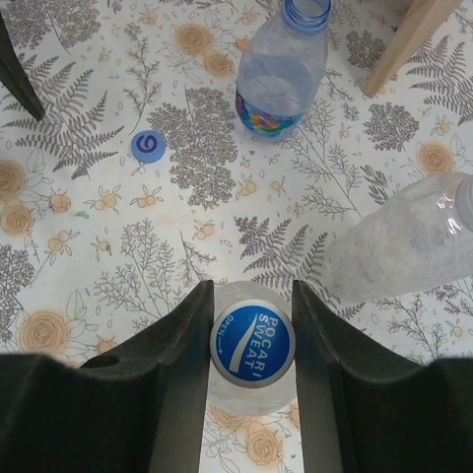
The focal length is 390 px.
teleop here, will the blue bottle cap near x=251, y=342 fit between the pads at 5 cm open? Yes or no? yes
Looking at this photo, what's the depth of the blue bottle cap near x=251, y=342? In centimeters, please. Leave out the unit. 12
